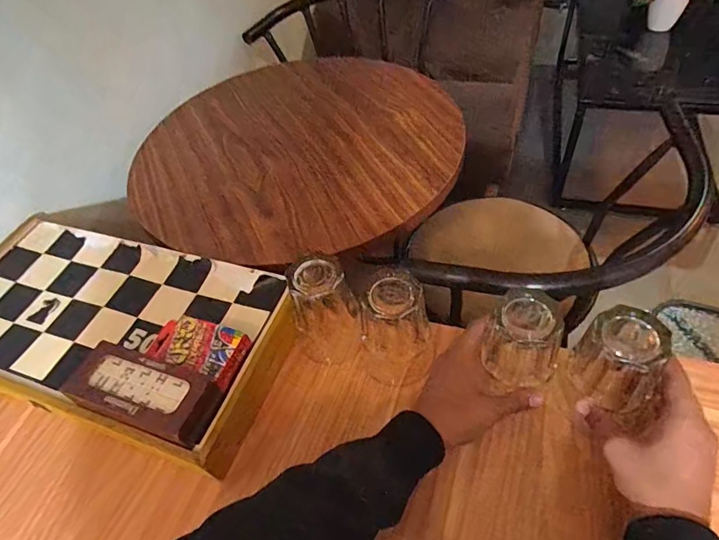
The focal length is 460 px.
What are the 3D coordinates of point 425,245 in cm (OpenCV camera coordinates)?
(14.8, -5.5, 102.1)

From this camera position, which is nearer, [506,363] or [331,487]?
[331,487]

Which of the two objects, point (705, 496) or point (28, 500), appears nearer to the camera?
point (705, 496)

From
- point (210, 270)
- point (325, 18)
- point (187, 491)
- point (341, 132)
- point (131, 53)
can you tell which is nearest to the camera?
point (187, 491)

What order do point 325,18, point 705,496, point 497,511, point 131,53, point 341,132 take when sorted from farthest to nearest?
point 325,18 > point 131,53 > point 341,132 > point 497,511 > point 705,496

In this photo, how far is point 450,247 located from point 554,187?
3.732 ft

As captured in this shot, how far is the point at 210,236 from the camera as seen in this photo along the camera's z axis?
2.257ft

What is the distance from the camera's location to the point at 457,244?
3.402ft

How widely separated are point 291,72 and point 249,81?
96mm

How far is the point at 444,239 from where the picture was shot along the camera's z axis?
1029mm

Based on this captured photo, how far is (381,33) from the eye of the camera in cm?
138.6

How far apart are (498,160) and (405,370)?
4.178ft

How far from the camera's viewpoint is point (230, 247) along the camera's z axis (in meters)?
0.674

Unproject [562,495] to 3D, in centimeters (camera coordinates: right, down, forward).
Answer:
(20.0, 22.2, 45.0)

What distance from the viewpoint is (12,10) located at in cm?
65.7

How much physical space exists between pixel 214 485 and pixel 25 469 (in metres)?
0.248

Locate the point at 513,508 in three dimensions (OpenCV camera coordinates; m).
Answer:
(0.152, 0.234, 0.448)

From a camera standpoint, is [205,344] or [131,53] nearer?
[205,344]

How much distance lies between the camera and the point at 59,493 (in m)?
0.520

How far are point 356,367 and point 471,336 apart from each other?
156 millimetres

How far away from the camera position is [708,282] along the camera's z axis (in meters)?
1.832

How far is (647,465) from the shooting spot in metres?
0.374

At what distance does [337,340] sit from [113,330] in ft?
0.958
